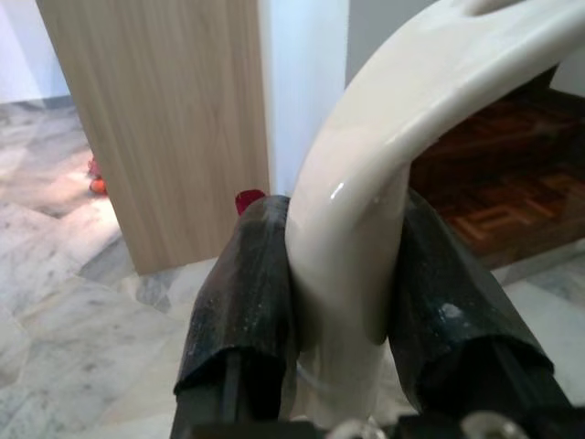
depth reading for the point at (55, 300) ... 1.102 m
depth reading for the point at (163, 48) ... 0.853 m
depth reading for the point at (364, 361) ... 0.079 m
depth reading for the point at (356, 409) ... 0.090 m
depth reading for the point at (102, 314) ... 1.052 m
depth reading for the point at (166, 273) ... 1.184 m
3D dist the point at (166, 273) to the point at (265, 101) ... 0.621 m
the point at (265, 101) depth from viewpoint ... 0.989 m
